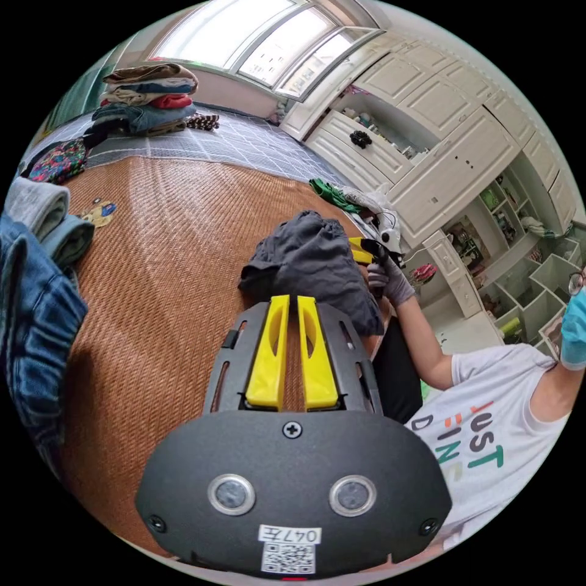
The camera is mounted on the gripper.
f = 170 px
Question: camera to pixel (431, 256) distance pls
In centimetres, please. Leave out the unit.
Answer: 131.6

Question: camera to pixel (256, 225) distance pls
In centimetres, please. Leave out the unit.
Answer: 39.5

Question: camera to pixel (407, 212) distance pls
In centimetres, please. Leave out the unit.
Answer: 134.7

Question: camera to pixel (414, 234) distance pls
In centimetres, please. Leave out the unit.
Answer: 138.6

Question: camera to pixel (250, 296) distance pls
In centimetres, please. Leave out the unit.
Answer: 27.0

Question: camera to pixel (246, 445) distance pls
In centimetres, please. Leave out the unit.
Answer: 4.1

